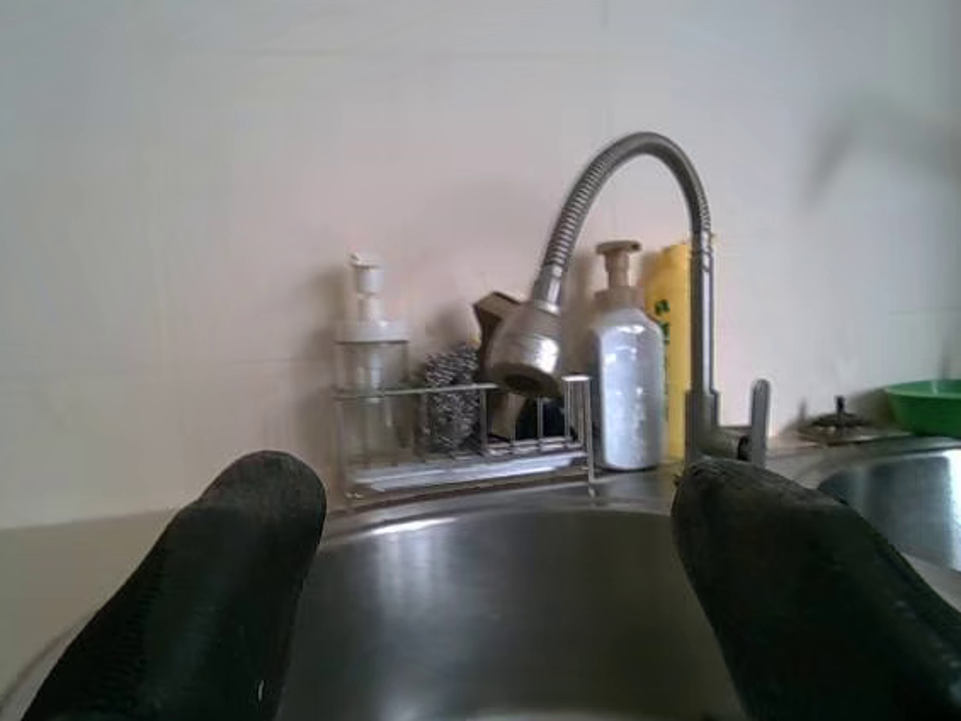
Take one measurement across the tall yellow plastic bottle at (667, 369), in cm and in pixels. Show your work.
Real size ≈ 17.7 cm
Edge pixels: (667, 247), (667, 454)
Size in pixels = 454 − 247 = 207 px
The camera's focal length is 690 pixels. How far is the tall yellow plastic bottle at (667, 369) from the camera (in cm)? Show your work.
Depth = focal length × real size / size in pixels = 690 × 17.7 / 207 = 59.0 cm
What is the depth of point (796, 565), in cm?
7.3
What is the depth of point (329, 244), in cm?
54.1
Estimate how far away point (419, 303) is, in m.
0.56
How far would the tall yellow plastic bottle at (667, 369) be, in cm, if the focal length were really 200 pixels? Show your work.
Depth = focal length × real size / size in pixels = 200 × 17.7 / 207 = 17.1 cm
